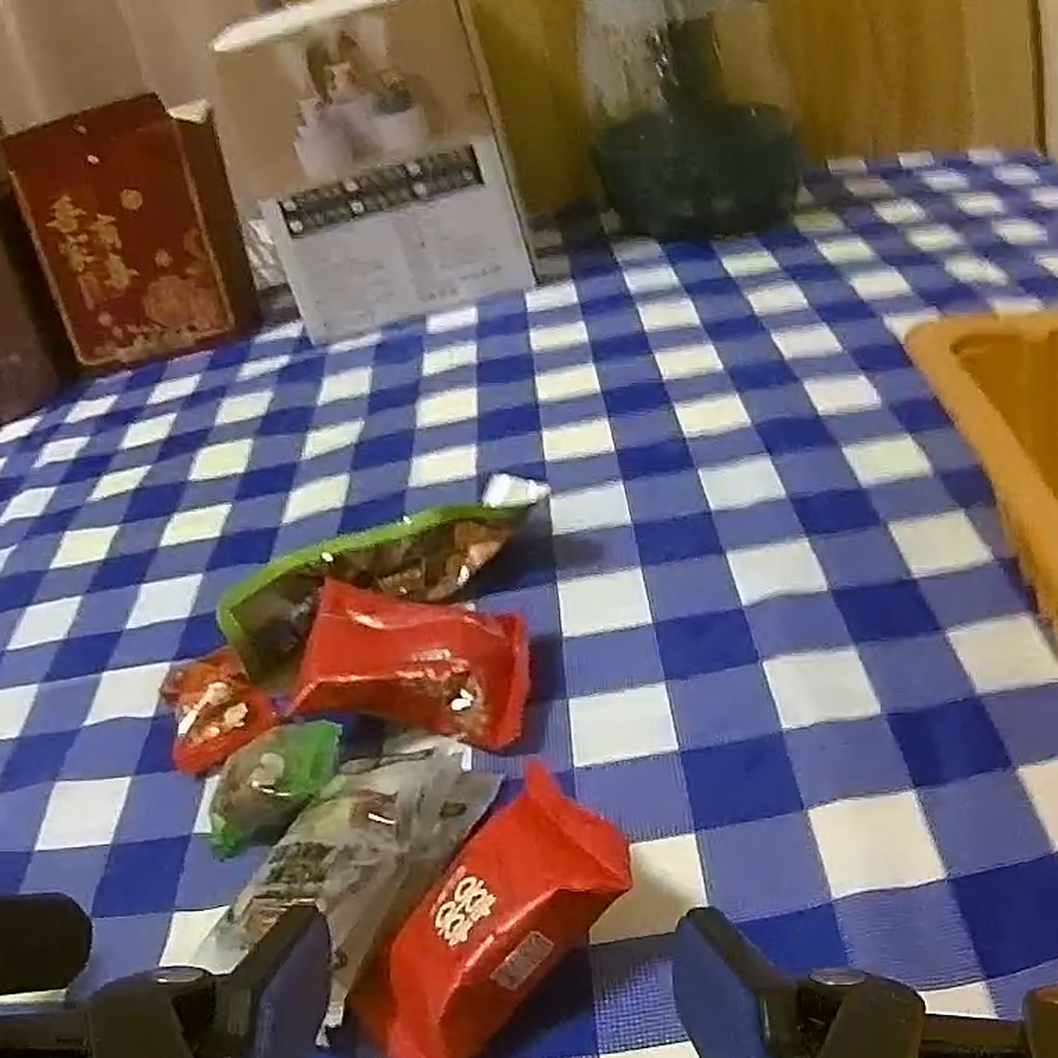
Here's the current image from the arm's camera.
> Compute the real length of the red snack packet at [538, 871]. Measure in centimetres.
Estimated 6.7 cm.
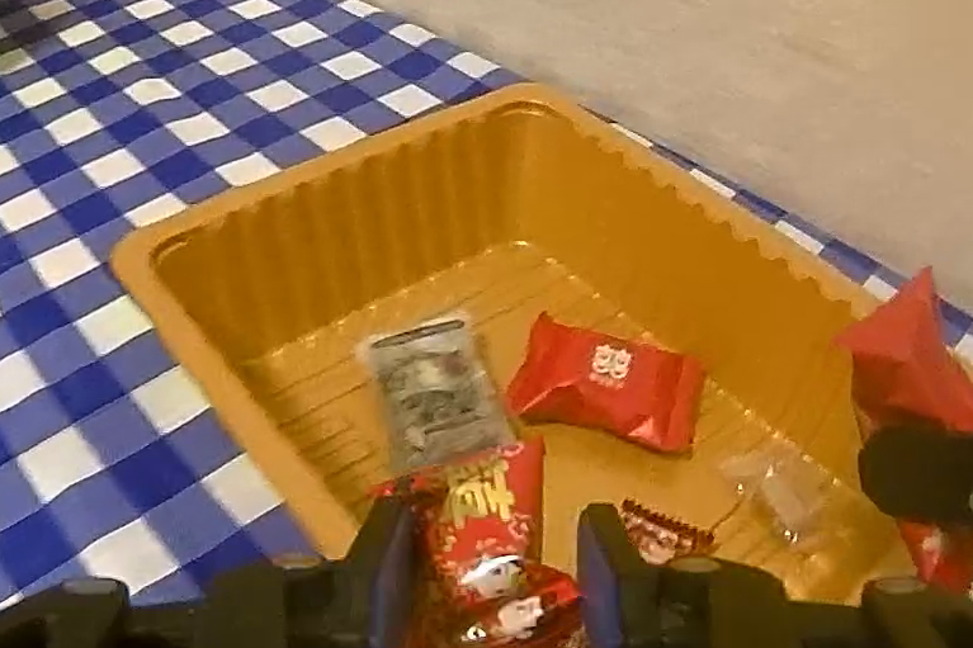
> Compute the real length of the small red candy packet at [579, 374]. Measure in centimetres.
Estimated 6.9 cm.
